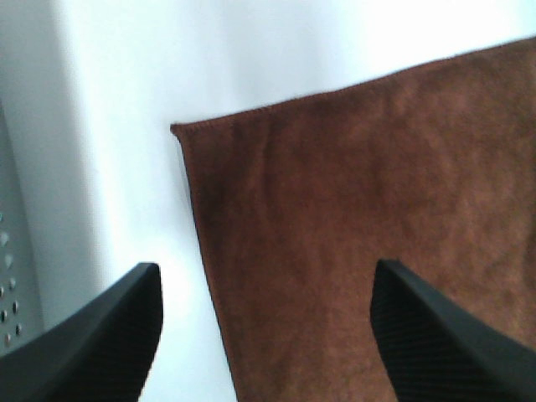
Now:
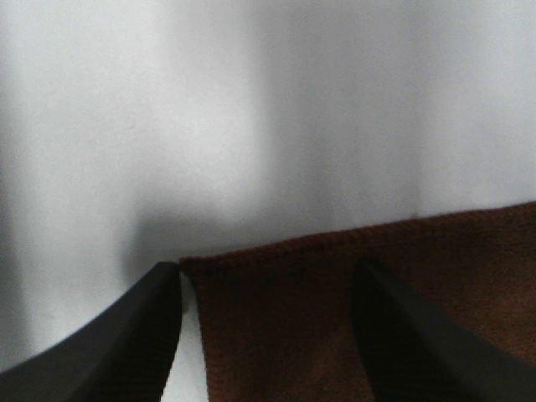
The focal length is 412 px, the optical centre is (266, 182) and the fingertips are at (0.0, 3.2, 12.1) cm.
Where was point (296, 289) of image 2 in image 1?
[235, 141]
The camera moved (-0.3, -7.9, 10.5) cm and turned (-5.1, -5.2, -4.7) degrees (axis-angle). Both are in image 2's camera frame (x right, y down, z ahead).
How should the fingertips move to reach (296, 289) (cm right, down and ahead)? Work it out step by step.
In image 1: (235, 141)
Lens distortion: small
Corrected for the turn = (235, 141) rotated by (5.1, 5.2, 4.7) degrees = (277, 103)
Parallax in y = 103 - 289 = -186 px
Pixels from centre = 103 - 182 = -79 px
Depth = (focal length · move down - pixels from centre · move ahead) / parallax = (412 · (-7.9) - (-79) · 10.5) / (-186) = (-3254.8 - (-829.5)) / (-186) = -2425.3 / (-186) = 13.0 cm
Right of the camera = (x - centre x) · depth / focal length = (296 - 266) · 13.0 / 412 = 0.9 cm
Down from the camera = (y - centre y) · depth / focal length = (289 - 182) · 13.0 / 412 = 3.4 cm
From the fingertips = (right, down, depth) - fingertips = (0.9, 3.4, 13.0) - (0.0, 3.2, 12.1) = (0.9, 0.2, 0.9) cm
Between the fingers? maybe
